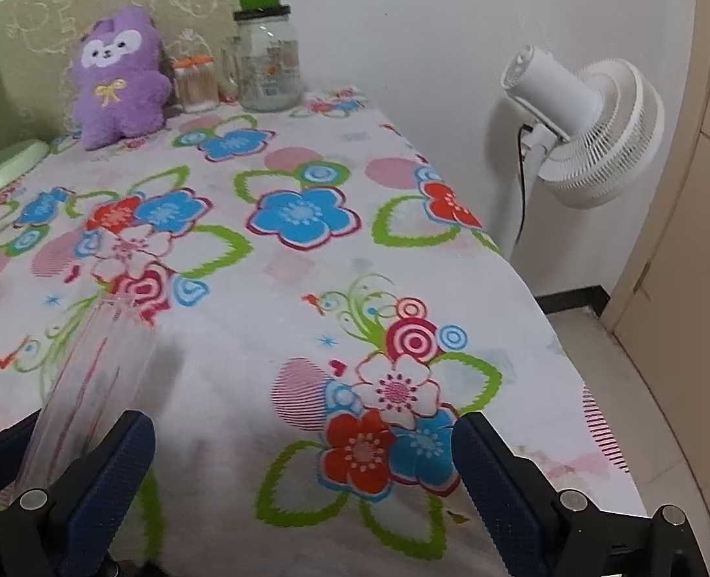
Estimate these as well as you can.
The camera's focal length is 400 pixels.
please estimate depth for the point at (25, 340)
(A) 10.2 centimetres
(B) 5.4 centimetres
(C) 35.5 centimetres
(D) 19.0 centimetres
(D)
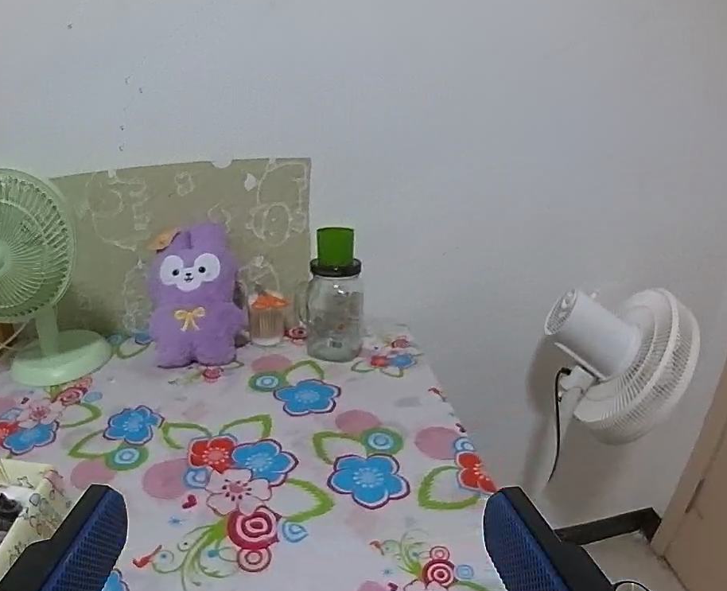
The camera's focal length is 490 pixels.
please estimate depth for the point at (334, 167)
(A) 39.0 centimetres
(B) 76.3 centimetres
(B)
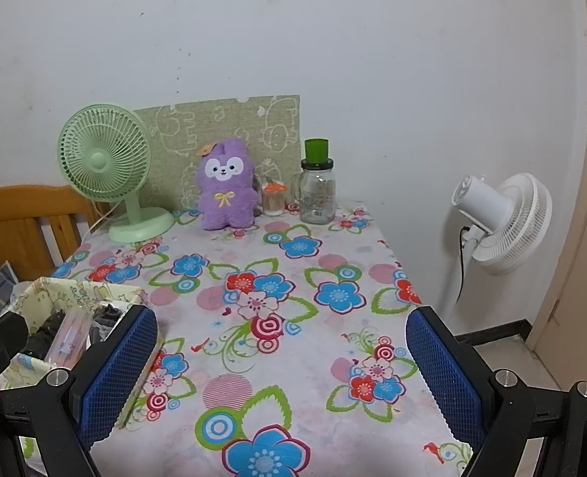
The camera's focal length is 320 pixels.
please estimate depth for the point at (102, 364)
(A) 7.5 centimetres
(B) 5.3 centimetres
(A)
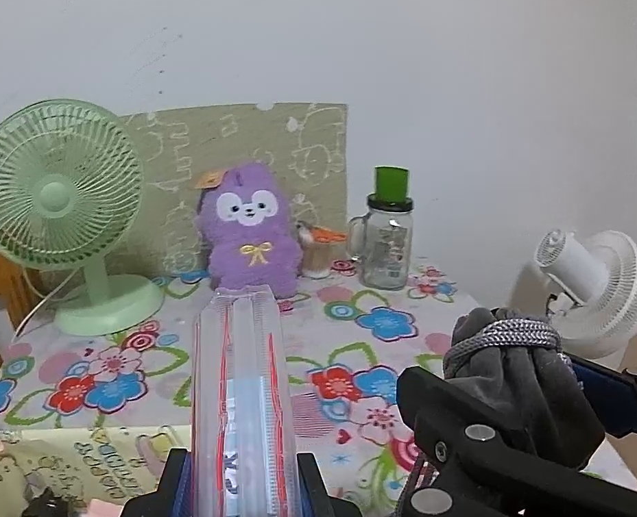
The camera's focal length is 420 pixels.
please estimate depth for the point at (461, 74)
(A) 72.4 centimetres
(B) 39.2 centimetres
(A)
